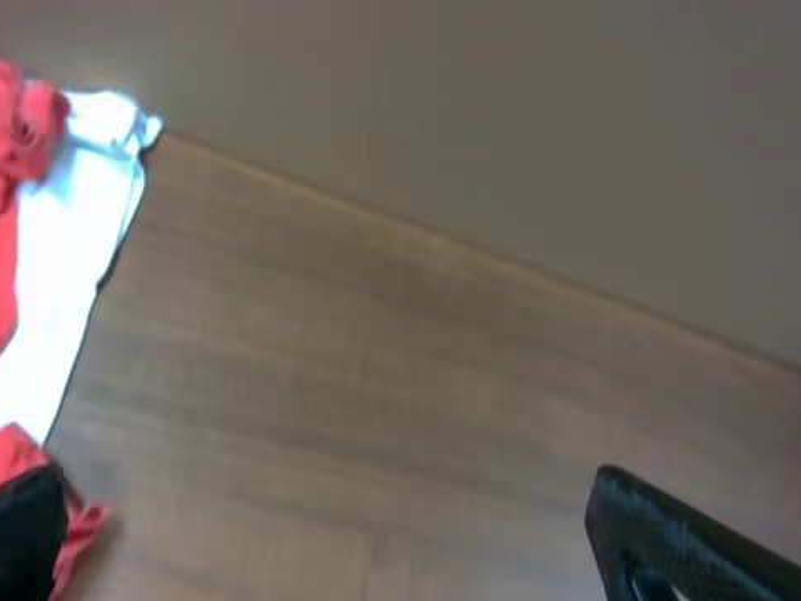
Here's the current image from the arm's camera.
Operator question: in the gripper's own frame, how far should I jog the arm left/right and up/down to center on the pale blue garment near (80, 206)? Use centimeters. left by 18.2 cm; down by 3.8 cm
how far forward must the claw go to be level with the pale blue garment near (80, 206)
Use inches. approximately 12.3 in
